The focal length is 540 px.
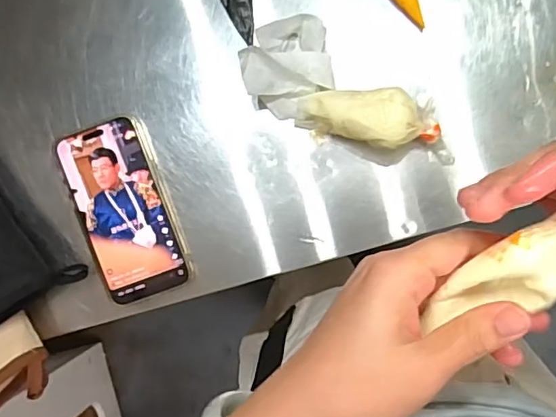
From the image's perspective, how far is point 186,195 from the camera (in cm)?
49.8

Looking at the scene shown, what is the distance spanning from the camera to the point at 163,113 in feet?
1.651

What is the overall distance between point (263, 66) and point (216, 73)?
60mm

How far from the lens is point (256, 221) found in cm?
49.0

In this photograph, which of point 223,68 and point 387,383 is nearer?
point 387,383

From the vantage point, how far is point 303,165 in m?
0.446

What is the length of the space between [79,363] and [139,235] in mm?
811

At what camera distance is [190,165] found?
499 millimetres

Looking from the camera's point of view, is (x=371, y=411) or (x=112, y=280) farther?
(x=112, y=280)

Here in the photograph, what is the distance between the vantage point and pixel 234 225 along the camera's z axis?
495mm

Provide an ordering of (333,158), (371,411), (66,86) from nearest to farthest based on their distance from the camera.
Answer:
1. (371,411)
2. (333,158)
3. (66,86)

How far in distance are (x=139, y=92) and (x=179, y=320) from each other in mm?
926

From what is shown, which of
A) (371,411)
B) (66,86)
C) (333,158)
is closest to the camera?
(371,411)

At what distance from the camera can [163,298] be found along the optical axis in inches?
19.58

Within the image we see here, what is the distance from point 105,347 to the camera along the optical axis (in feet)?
4.342

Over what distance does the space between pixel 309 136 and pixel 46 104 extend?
243mm

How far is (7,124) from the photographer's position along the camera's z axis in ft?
1.692

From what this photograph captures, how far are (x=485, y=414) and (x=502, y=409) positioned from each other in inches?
0.53

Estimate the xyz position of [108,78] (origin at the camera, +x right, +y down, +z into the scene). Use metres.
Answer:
(-0.154, -0.118, 0.508)

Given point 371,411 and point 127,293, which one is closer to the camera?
point 371,411

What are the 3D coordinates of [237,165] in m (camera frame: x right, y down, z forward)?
(-0.036, -0.038, 0.493)

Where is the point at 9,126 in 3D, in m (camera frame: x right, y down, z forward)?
(-0.246, -0.075, 0.516)

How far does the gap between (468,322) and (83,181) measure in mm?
376
